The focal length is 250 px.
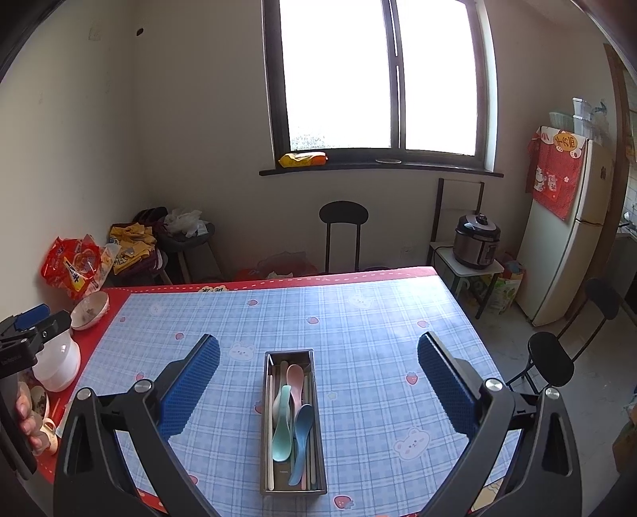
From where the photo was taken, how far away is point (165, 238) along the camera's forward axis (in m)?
1.060

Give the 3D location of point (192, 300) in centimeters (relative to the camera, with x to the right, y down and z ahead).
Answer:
(-38.0, 11.2, 67.5)

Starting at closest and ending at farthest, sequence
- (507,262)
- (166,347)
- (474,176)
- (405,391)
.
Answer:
(405,391) < (166,347) < (474,176) < (507,262)

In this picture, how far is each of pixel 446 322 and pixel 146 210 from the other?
1.495 metres

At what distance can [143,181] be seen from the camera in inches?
46.43

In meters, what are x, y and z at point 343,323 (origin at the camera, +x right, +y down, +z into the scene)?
(0.065, 0.144, 0.575)

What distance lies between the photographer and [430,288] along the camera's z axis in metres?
0.653

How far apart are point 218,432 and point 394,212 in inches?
54.77

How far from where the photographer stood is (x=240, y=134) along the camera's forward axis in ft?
3.718

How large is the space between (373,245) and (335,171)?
0.528m

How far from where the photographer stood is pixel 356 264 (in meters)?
1.273

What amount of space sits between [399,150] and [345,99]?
44.9cm

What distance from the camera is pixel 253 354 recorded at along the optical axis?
50.8cm

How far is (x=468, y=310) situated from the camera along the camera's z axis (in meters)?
1.504

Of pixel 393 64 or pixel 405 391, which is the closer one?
pixel 405 391

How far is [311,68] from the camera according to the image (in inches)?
41.27

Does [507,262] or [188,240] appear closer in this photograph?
[188,240]
